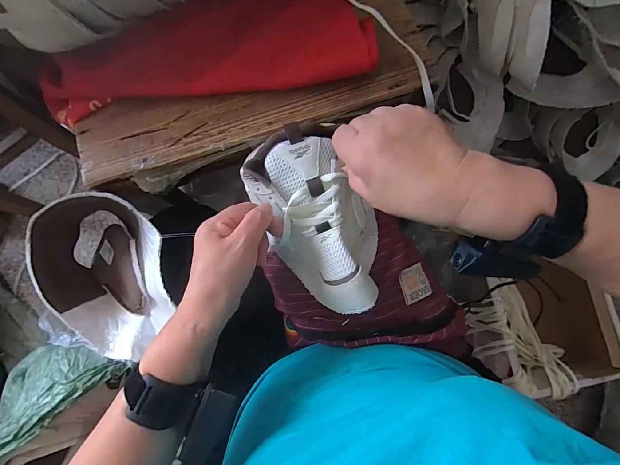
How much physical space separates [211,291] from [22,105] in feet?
1.842

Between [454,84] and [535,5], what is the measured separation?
0.725 feet

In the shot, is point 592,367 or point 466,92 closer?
point 466,92

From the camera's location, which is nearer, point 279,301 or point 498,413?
point 498,413

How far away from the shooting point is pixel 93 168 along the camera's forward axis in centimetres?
34.9

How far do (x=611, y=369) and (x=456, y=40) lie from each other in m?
0.682

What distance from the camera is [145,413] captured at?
9.60 inches

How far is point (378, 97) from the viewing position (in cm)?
36.5

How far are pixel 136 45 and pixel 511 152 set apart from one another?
2.593ft

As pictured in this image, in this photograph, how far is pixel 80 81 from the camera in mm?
350

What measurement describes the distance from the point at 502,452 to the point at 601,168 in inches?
31.48

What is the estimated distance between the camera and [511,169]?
22.1cm

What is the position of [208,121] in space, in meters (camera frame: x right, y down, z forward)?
(-0.117, -0.127, 0.357)

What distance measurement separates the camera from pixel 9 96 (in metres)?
0.504

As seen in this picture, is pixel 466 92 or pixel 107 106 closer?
pixel 107 106

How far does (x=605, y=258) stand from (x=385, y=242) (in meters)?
0.180

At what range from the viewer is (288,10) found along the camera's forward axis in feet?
1.169

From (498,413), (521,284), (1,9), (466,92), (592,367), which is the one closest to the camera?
(498,413)

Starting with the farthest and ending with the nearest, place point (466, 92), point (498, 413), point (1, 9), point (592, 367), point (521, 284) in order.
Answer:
point (521, 284), point (592, 367), point (466, 92), point (1, 9), point (498, 413)

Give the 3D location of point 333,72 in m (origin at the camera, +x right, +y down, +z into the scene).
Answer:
(0.026, -0.178, 0.347)

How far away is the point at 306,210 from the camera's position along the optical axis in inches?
12.93

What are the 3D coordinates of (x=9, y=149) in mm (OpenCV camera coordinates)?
(-553, -153, 572)

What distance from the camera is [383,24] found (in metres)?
0.355
